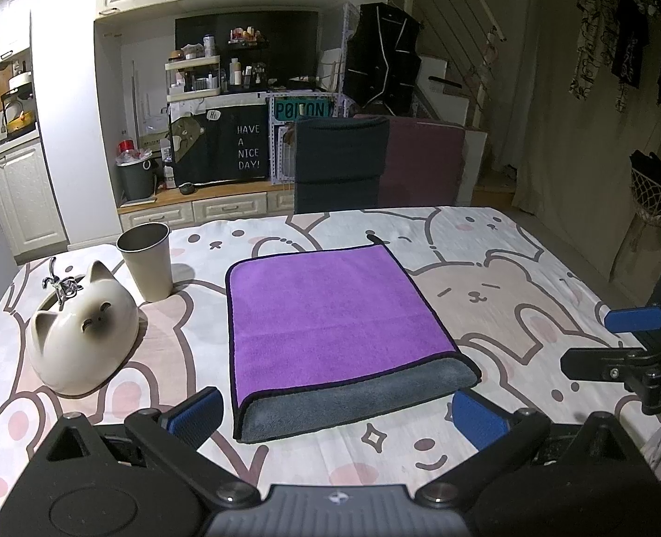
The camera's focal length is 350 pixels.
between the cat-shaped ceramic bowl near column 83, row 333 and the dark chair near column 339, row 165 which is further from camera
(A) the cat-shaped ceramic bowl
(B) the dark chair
(B) the dark chair
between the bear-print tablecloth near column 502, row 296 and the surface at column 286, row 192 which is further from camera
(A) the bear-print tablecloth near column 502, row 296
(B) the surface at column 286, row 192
(B) the surface at column 286, row 192
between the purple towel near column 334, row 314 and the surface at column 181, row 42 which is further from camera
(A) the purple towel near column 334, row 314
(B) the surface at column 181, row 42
(B) the surface at column 181, row 42
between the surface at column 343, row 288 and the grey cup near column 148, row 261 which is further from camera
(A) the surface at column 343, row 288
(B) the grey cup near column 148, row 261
(A) the surface at column 343, row 288
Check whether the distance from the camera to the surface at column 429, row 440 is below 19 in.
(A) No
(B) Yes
(B) Yes
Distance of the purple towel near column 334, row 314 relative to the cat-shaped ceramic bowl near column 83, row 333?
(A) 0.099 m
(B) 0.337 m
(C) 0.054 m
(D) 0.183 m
(B) 0.337 m
